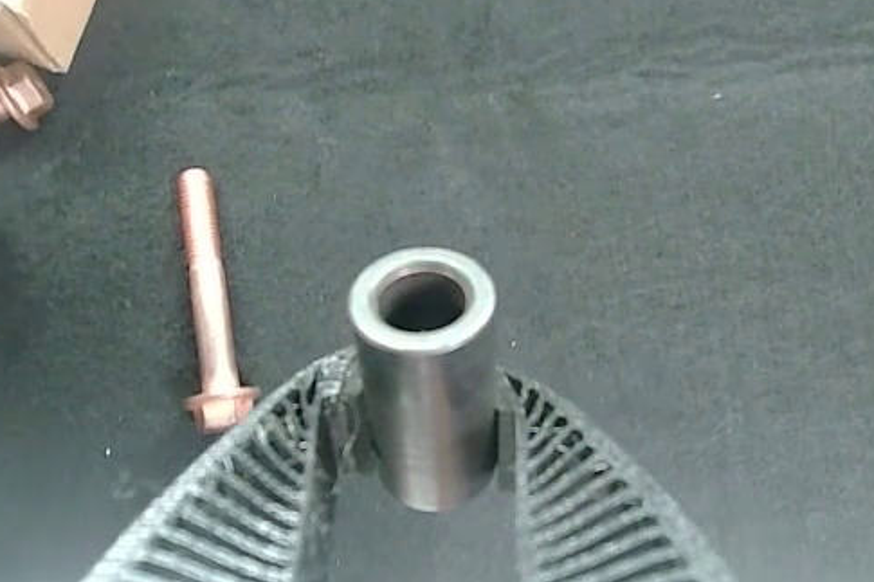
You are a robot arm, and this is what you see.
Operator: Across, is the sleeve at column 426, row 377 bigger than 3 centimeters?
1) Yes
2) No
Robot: 2)
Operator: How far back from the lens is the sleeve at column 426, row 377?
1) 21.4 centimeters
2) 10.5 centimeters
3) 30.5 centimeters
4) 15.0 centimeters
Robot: 2)
